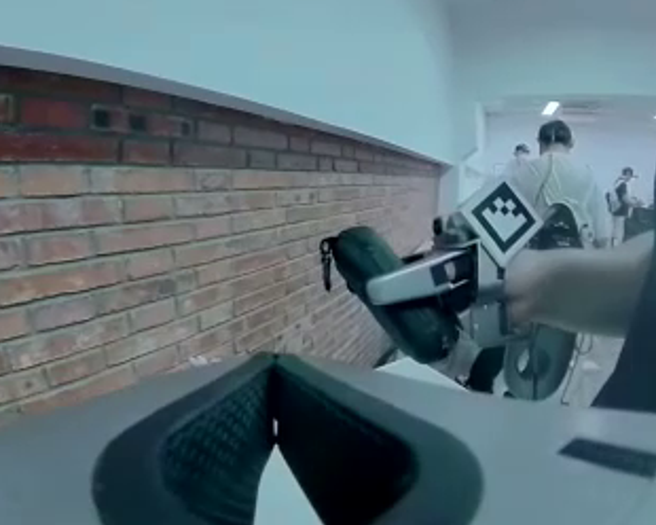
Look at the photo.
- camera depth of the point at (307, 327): 124 cm.
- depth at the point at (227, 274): 81 cm.
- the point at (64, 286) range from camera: 45 cm.
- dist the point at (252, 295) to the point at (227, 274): 13 cm.
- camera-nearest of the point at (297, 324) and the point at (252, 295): The point at (252, 295).
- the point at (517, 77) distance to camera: 261 cm.
